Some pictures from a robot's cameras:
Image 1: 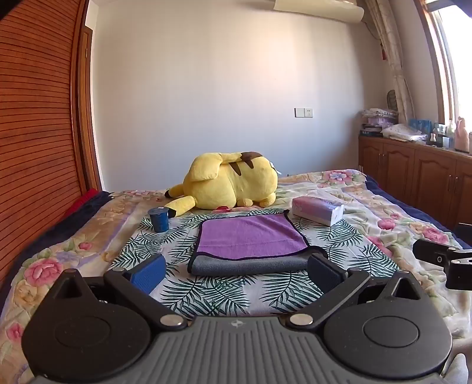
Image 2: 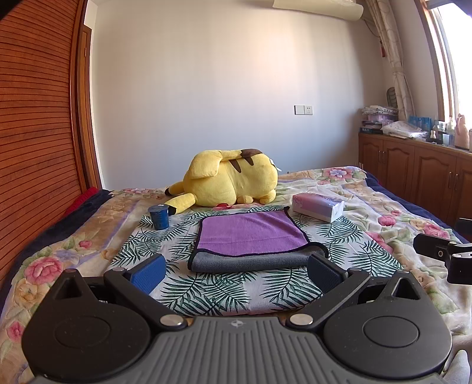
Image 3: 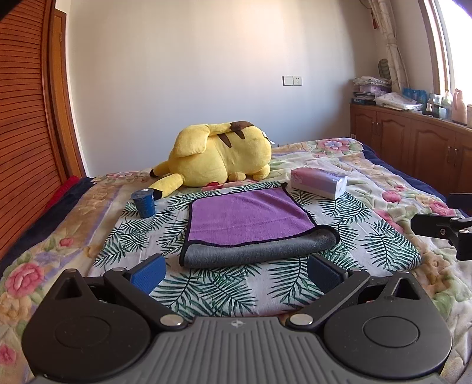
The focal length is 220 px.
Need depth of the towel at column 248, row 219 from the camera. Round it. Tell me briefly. Maybe 52 cm.
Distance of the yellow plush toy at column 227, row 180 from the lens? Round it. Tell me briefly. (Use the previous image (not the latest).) Depth: 86 cm.
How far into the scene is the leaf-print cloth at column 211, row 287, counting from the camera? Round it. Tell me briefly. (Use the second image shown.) Its depth is about 40 cm.
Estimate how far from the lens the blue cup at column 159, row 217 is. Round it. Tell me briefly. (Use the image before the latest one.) The camera is 64 cm from the blue cup at column 159, row 217.
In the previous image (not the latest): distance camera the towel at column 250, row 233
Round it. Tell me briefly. Its depth is about 60 cm.
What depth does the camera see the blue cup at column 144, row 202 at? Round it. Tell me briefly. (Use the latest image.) Looks like 56 cm.
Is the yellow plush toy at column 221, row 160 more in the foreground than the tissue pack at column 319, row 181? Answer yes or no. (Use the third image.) no
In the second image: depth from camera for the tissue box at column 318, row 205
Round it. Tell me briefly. Maybe 65 cm.
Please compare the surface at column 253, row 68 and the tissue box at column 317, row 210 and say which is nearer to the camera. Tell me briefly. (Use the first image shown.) Looks like the tissue box at column 317, row 210.
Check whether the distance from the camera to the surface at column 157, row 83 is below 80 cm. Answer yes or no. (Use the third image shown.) no
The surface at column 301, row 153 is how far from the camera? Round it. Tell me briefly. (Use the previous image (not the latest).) It's about 190 cm away.
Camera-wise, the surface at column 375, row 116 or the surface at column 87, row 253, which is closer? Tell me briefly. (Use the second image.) The surface at column 87, row 253, it seems.
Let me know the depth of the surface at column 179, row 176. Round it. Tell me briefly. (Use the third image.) Somewhere near 74 cm.
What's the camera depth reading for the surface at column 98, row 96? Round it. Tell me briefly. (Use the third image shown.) Estimated at 142 cm.
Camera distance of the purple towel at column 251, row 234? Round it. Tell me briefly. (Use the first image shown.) Close to 61 cm.
